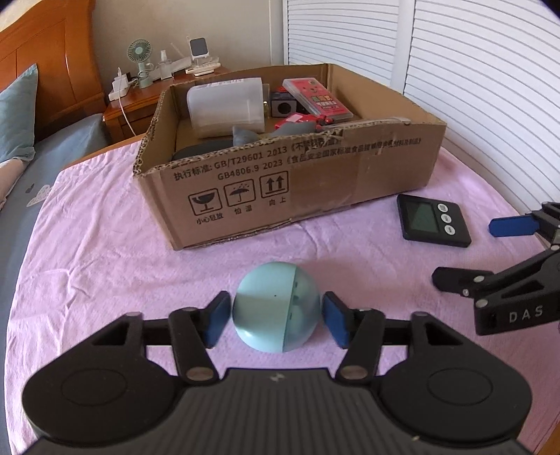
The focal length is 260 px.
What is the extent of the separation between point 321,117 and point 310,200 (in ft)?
0.350

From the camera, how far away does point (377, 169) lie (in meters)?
0.192

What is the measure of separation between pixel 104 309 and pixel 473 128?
0.617 metres

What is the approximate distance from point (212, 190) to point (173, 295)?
78mm

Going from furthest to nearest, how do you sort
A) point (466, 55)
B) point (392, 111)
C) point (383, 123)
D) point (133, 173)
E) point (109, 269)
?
point (466, 55)
point (392, 111)
point (109, 269)
point (383, 123)
point (133, 173)

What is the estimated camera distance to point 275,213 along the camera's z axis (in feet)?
0.638

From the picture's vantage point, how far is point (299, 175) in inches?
6.88

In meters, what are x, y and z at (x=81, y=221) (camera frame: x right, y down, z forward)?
(-0.212, -0.015, 0.225)

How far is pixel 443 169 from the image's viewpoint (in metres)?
0.258

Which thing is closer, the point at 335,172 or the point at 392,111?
the point at 335,172

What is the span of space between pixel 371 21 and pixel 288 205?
69.5 cm

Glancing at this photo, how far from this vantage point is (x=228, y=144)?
23.8 centimetres

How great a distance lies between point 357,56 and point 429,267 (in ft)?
2.438

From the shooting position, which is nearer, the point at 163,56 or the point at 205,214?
the point at 205,214

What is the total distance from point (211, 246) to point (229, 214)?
32mm

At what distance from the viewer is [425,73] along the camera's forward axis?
16.61 inches

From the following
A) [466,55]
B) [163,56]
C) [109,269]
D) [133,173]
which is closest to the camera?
[133,173]

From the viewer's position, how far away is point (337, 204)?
20.8 cm

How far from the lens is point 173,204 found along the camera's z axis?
0.519 feet

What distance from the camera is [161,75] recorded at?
81.3 centimetres

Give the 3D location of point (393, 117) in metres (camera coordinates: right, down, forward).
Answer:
(0.124, -0.124, 0.239)

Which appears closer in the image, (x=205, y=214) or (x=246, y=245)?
(x=205, y=214)

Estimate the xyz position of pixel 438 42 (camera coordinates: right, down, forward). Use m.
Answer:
(0.332, -0.395, 0.347)
